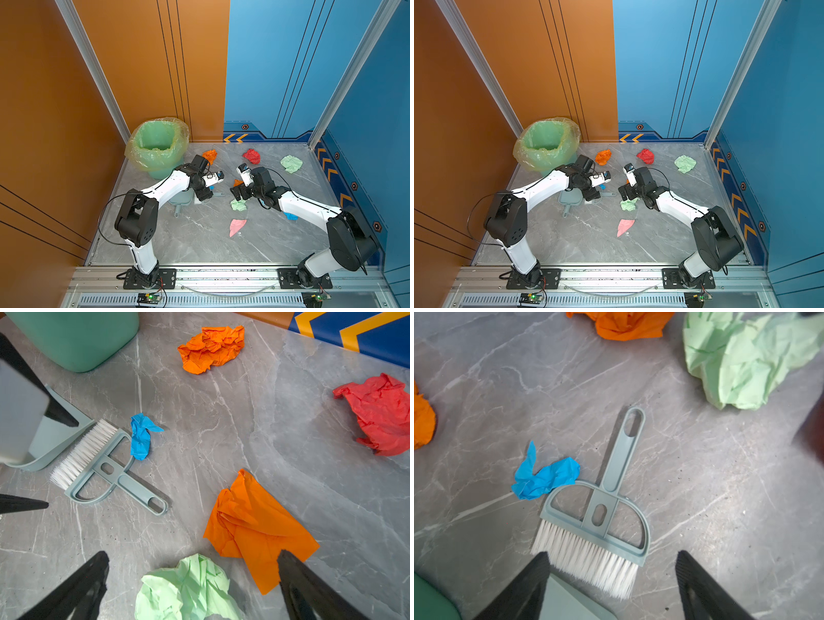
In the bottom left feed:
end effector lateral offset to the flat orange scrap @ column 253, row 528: right 67 mm
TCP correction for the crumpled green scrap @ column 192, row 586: right 1 mm, down 92 mm
